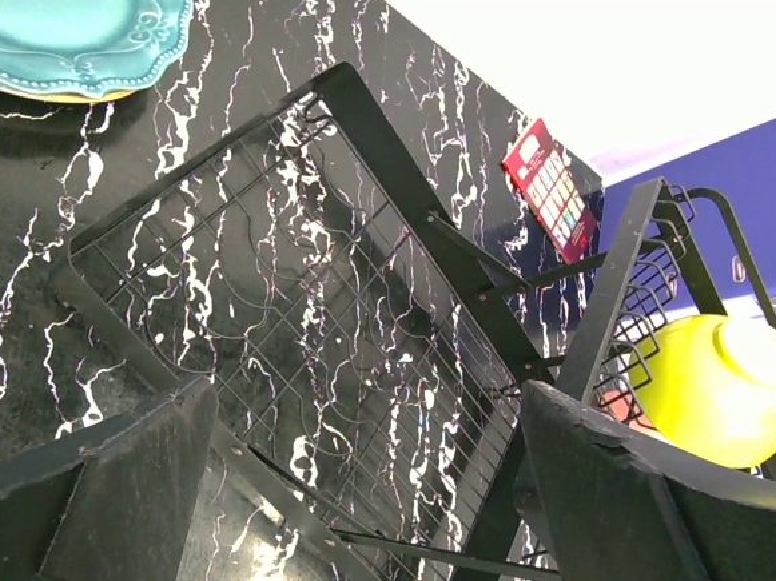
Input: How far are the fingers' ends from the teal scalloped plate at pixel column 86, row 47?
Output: 323 millimeters
